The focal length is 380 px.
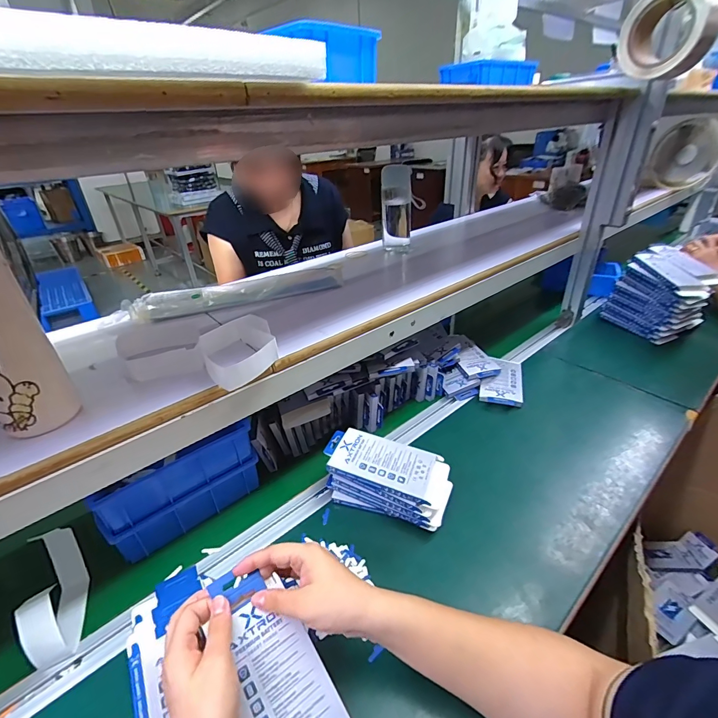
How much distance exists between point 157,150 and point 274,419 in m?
0.40

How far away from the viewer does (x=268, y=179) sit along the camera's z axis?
0.93 metres

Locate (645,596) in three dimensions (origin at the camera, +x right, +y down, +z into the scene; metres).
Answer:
(0.363, 0.301, 0.480)

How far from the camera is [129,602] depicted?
44.7 cm

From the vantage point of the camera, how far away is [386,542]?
50.1 cm

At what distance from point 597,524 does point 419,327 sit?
36.3cm

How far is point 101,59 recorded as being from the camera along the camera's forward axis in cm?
19.6

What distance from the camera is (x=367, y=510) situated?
527 millimetres

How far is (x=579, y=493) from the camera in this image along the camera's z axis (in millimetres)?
548

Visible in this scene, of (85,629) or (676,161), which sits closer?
(85,629)

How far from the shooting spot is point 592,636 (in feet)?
2.36

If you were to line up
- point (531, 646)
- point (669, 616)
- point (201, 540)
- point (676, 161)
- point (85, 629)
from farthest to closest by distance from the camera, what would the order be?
point (676, 161) → point (669, 616) → point (201, 540) → point (85, 629) → point (531, 646)

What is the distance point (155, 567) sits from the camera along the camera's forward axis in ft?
1.60

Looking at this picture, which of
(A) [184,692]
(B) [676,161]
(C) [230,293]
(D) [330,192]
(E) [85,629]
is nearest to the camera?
(A) [184,692]

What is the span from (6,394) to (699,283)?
117.4cm

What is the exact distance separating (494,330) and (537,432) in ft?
3.28

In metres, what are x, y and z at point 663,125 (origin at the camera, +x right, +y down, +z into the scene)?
(1.019, -0.779, 1.267)

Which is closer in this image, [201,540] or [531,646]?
[531,646]

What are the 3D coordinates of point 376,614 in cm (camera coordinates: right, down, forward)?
(1.5, 22.9, 34.0)

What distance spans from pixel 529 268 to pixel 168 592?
92.4 cm

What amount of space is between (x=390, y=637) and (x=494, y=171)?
1607 mm

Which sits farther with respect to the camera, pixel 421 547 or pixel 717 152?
pixel 717 152

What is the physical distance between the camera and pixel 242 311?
57.0cm
